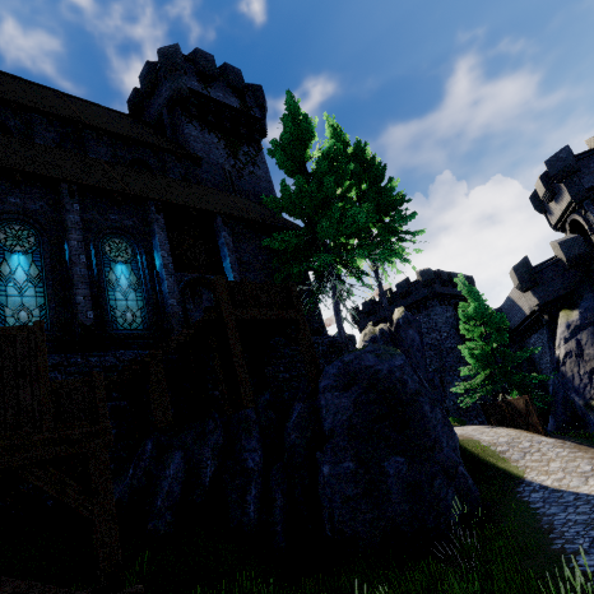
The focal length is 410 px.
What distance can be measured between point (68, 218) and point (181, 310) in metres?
4.61

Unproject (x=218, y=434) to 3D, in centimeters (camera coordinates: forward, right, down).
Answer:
(1144, -225, 393)

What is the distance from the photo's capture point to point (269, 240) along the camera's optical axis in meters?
16.8

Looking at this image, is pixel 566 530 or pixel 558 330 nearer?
pixel 566 530

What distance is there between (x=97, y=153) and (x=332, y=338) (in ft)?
45.4

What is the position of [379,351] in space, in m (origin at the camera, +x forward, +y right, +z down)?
(13.63, 2.75, 1.84)

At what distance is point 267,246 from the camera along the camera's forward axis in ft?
64.4

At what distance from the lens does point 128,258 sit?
14558mm

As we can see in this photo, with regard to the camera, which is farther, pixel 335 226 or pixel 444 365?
pixel 444 365

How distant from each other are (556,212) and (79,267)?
32421 millimetres

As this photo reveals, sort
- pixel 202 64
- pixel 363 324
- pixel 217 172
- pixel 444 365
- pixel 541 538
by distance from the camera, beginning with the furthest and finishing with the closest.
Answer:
pixel 363 324 > pixel 444 365 > pixel 202 64 > pixel 217 172 > pixel 541 538

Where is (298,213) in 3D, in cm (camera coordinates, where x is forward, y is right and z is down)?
(1732, 7, -346)

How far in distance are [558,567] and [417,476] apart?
4150 millimetres

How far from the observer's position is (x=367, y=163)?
22.9 m

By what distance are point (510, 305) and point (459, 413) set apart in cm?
1188

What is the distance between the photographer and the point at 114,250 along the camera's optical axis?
14331mm

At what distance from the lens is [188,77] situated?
25500mm

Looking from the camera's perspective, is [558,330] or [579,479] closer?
[579,479]

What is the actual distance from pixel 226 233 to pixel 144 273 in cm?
425

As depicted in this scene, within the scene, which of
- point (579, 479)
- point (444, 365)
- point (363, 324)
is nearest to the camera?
point (579, 479)

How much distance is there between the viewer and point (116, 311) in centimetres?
1338

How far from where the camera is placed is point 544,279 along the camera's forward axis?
28293 millimetres

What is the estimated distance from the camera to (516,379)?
24.5 metres
